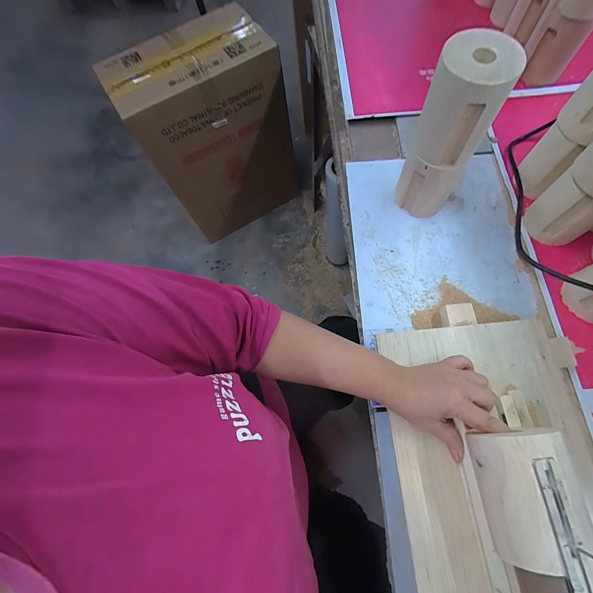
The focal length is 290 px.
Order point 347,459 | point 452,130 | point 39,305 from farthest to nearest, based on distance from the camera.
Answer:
point 347,459, point 452,130, point 39,305

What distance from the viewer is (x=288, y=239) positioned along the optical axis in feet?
4.254

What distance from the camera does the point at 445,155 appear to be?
1.169 ft

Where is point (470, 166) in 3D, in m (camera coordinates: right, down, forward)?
(0.301, -0.222, 0.493)

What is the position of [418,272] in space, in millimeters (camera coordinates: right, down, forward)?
(183, -34, 423)

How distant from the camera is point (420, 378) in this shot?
0.300 metres

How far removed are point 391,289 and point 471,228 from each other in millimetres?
171

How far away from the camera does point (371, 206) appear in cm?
47.0

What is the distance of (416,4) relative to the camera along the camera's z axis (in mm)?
679

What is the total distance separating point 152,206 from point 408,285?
1.416 m

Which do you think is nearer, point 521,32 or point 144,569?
point 144,569

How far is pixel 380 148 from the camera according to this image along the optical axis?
53.3 cm

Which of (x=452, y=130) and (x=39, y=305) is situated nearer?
(x=39, y=305)

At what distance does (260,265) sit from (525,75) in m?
0.961

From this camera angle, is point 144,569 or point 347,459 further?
point 347,459

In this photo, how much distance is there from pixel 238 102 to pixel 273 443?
1.006 m

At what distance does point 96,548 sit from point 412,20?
0.955 meters

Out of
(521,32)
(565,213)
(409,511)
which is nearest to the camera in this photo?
(409,511)

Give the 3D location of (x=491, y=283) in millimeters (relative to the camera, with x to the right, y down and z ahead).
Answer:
(286, -17, 407)

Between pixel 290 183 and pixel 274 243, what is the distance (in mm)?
293

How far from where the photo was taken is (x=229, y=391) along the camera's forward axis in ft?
0.718

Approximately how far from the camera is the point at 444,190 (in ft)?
1.349

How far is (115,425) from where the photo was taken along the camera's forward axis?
5.53 inches
